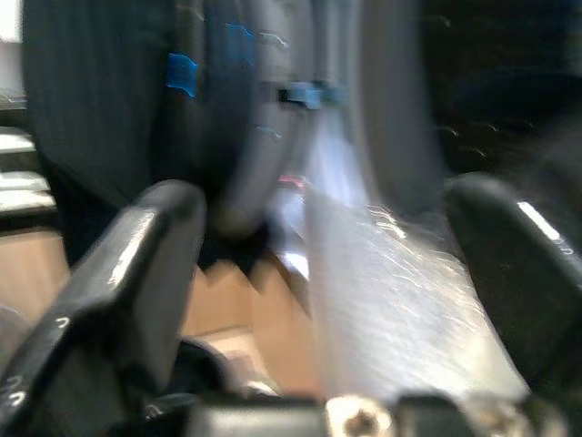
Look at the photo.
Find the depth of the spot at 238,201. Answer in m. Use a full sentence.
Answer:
The spot at 238,201 lies at roughly 0.357 m from the camera.
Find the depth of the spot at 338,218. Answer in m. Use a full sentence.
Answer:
The spot at 338,218 lies at roughly 0.307 m from the camera.
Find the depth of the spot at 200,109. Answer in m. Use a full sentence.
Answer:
The spot at 200,109 lies at roughly 0.329 m from the camera.
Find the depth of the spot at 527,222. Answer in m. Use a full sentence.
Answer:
The spot at 527,222 lies at roughly 0.074 m from the camera.
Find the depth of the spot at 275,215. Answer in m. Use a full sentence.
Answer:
The spot at 275,215 lies at roughly 0.372 m from the camera.
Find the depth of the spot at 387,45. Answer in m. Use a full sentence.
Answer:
The spot at 387,45 lies at roughly 0.296 m from the camera.
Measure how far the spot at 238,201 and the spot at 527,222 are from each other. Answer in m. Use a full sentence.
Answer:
Measured point to point, the spot at 238,201 and the spot at 527,222 are 0.300 m apart.
